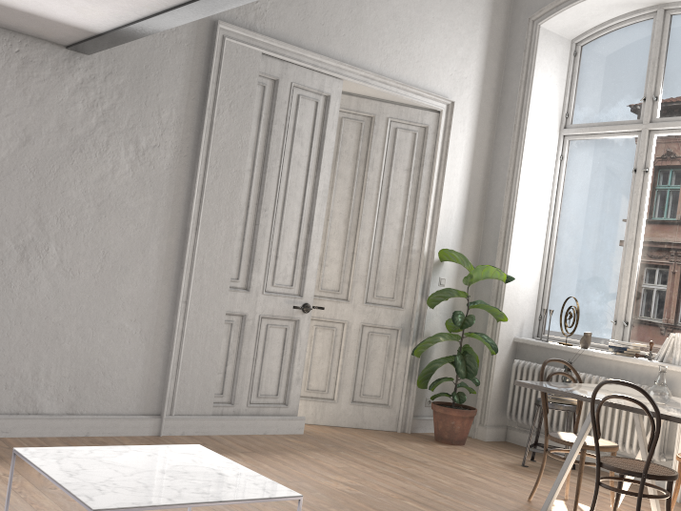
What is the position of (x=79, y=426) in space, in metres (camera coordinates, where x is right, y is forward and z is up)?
(-1.70, 5.53, -1.12)

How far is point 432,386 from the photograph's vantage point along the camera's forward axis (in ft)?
23.5

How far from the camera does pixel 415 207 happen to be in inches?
289

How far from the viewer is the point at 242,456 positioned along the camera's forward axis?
5.58m

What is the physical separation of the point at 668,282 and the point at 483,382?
5.91 feet

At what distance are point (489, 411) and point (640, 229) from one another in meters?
2.04

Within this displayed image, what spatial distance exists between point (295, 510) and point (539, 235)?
415 centimetres

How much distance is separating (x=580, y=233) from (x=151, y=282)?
3872 millimetres

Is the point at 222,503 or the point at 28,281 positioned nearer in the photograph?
the point at 222,503

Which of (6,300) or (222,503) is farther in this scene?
(6,300)

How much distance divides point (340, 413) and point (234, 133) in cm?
256

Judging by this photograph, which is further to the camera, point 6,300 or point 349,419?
point 349,419

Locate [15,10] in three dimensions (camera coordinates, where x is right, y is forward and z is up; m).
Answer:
(-1.78, 4.67, 1.34)

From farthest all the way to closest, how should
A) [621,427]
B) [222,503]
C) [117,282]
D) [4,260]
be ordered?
[621,427] > [117,282] > [4,260] > [222,503]

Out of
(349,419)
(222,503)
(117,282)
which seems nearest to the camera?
(222,503)

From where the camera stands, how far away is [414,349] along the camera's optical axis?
7.21 m

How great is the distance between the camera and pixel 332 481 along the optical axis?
5206 mm

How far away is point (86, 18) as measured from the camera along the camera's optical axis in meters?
4.63

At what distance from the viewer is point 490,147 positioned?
7777 millimetres

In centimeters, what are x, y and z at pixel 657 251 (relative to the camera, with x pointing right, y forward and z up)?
(261, 691, 4)

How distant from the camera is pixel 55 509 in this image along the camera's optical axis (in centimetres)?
396

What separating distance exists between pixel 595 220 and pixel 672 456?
2.14 meters

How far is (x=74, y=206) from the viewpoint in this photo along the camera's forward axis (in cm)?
545
